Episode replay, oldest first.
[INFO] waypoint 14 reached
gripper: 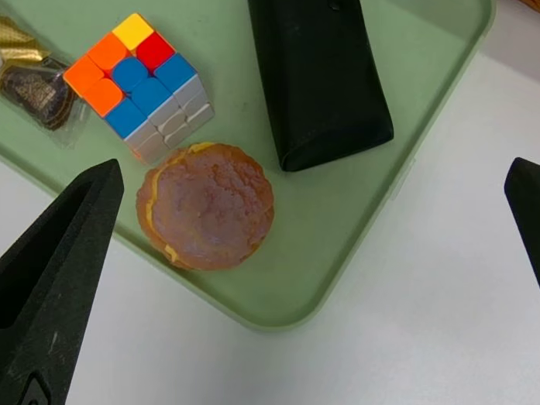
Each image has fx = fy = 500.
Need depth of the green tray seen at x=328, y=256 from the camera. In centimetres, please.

About 30.5 cm

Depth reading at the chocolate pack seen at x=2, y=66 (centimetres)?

About 31.0 cm

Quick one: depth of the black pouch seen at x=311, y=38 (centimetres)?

About 29.3 cm

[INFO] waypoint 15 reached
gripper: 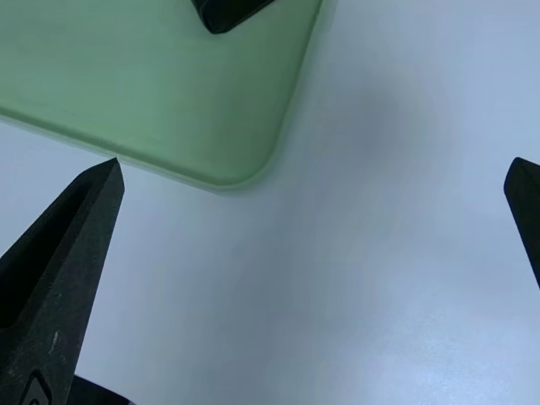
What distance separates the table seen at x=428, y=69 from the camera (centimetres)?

About 28.8 cm

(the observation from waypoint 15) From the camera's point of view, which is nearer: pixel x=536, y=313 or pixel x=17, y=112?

Pixel x=536, y=313

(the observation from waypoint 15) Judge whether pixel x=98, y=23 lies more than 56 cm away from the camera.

Nope

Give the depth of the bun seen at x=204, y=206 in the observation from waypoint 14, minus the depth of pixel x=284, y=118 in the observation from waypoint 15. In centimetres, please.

-4.5 cm

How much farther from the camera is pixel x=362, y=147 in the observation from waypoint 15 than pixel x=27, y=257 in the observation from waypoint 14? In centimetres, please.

20.9 cm

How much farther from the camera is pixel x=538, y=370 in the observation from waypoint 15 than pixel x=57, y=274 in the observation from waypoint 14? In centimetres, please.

18.9 cm

